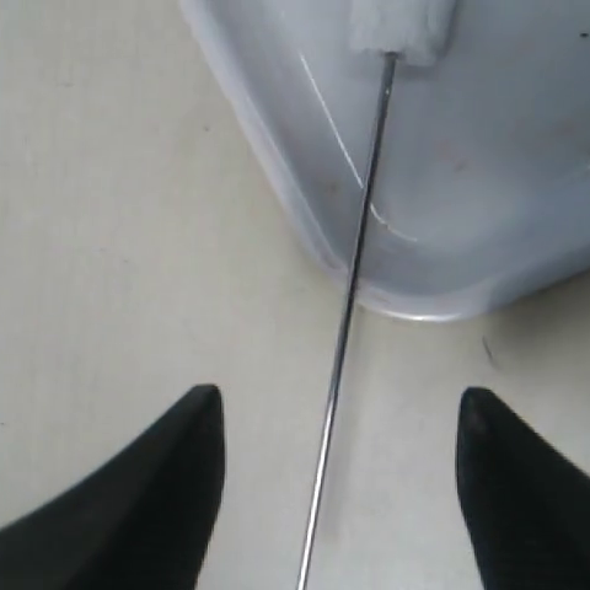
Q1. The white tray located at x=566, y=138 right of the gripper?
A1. yes

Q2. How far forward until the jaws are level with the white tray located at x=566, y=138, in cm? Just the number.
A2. 3.3

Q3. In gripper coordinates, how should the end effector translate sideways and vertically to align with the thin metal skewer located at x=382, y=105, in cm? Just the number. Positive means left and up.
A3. [-0.9, 5.7]

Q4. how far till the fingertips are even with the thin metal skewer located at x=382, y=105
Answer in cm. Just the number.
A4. 4.7

